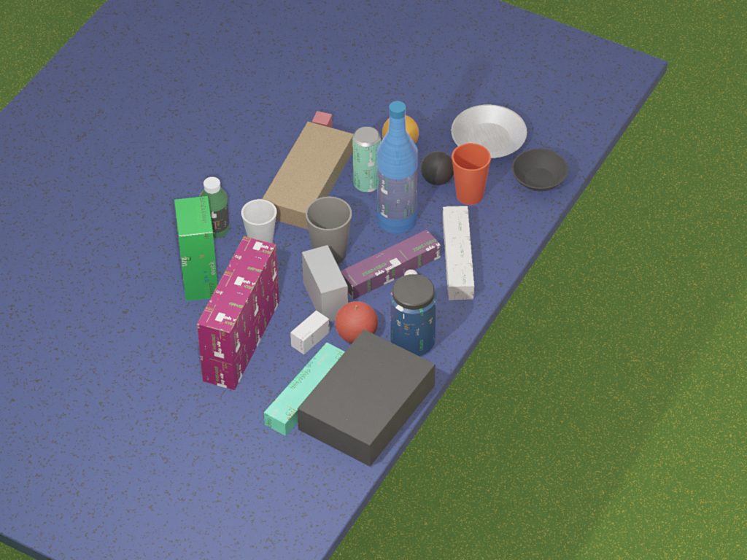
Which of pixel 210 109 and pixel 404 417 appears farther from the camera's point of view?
pixel 210 109

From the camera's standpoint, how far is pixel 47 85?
4566mm

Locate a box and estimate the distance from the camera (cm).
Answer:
[196, 247], 407.4 cm

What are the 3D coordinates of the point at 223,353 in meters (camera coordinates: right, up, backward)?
(-0.265, -0.130, -3.968)

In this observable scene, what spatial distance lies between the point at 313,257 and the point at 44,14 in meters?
2.070

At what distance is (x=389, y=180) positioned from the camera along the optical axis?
418.2 centimetres

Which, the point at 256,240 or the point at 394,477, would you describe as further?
the point at 394,477

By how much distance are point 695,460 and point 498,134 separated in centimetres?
96.8

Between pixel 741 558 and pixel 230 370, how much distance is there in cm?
137.4

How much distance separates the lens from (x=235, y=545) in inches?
150.26

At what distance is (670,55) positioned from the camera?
582.4 centimetres

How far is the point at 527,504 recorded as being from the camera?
488.3 cm

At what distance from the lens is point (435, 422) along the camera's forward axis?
5.034 m

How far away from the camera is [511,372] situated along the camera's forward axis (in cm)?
512.7

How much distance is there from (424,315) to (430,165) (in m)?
0.433

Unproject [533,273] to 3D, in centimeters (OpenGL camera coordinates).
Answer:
(38.0, 1.6, -532.8)

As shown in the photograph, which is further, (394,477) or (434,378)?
(394,477)

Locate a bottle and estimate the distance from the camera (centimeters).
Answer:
(397, 175), 416.8 centimeters

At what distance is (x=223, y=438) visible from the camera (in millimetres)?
3967
